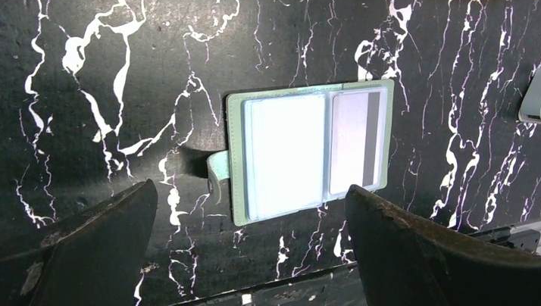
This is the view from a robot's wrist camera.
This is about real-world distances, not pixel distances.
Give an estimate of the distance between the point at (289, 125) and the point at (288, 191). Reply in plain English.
Estimated: 0.055 meters.
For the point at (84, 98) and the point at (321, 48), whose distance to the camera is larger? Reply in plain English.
The point at (321, 48) is more distant.
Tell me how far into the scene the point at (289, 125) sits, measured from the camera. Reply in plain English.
0.253 meters, roughly.
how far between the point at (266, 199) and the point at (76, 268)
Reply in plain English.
About 0.185 meters apart.
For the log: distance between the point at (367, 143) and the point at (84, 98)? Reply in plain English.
Roughly 0.223 meters in a straight line.
